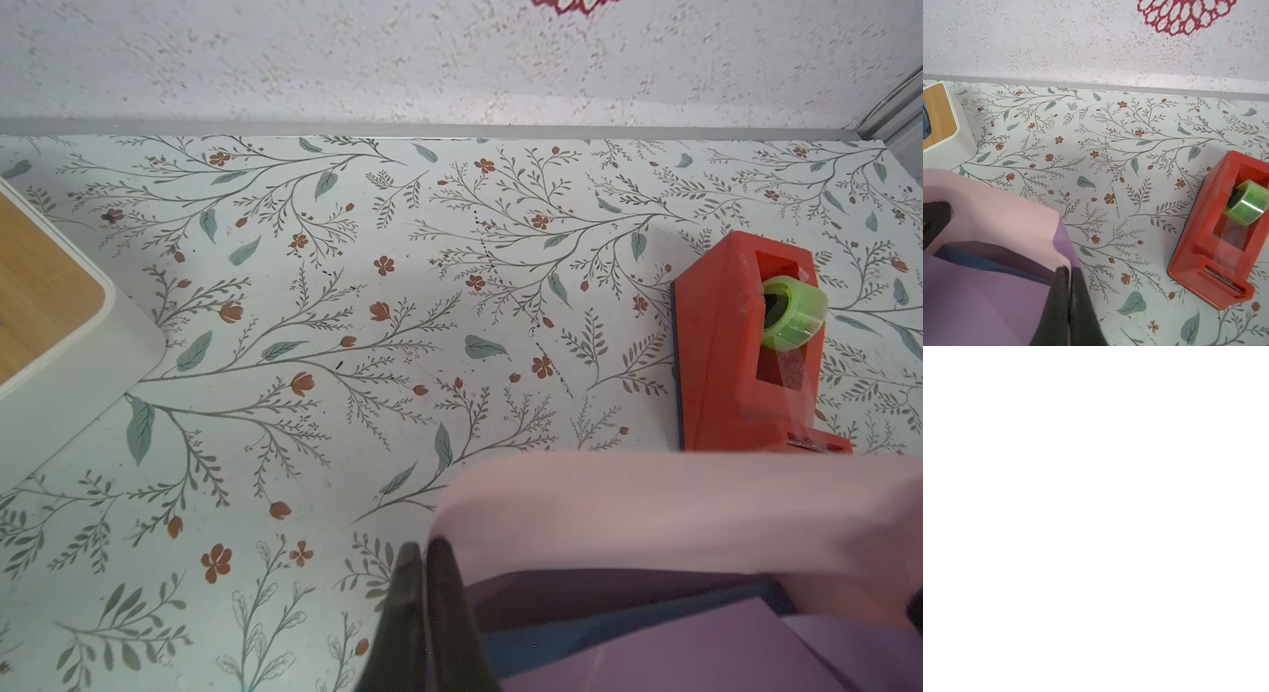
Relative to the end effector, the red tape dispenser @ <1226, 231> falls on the right.
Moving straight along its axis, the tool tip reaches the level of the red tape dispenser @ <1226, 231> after 0.086 metres.
